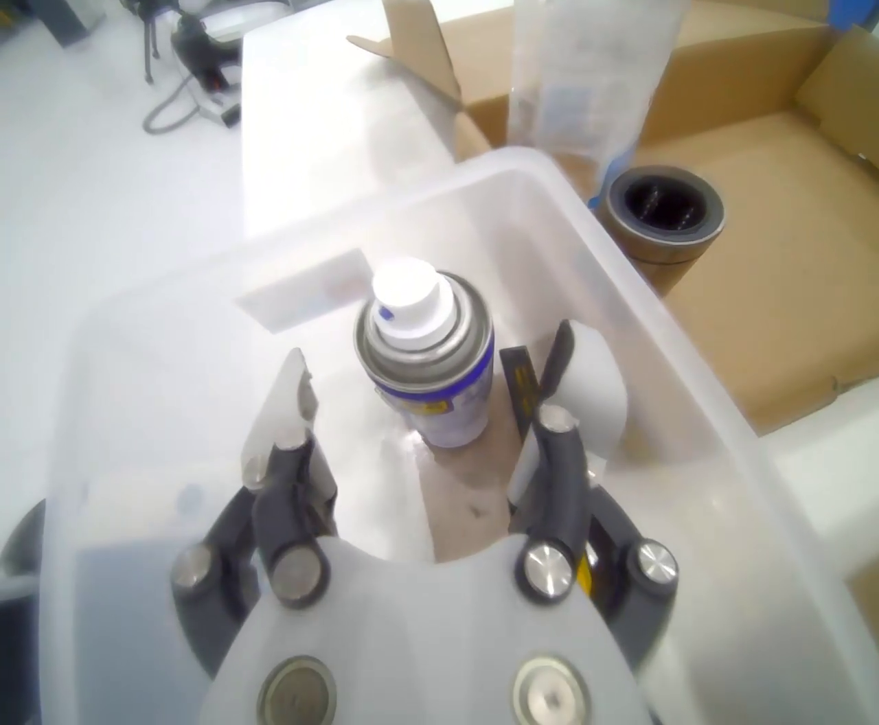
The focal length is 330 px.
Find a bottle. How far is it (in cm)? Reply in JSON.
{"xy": [583, 68], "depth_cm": 11.2}
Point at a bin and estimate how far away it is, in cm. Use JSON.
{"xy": [618, 273], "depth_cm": 9.8}
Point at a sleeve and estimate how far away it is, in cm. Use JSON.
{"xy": [662, 213], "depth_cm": 14.9}
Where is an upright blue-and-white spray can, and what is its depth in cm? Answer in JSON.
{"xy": [441, 406], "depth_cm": 10.4}
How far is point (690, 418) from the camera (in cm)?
8.3
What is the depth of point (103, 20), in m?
3.034
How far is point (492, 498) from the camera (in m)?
0.162
